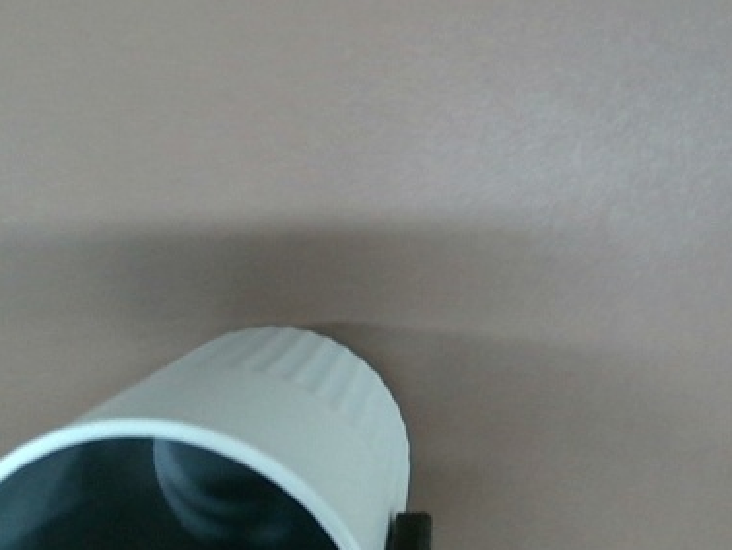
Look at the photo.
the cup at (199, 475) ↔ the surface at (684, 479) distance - 14.0 centimeters
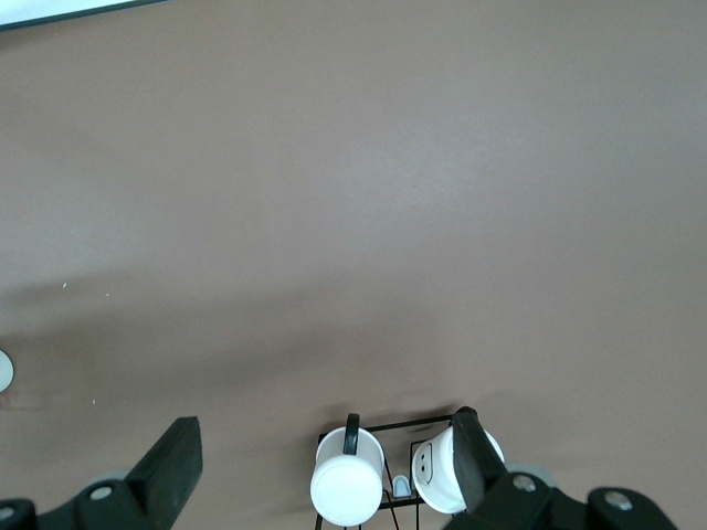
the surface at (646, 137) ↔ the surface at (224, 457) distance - 78.4 centimeters
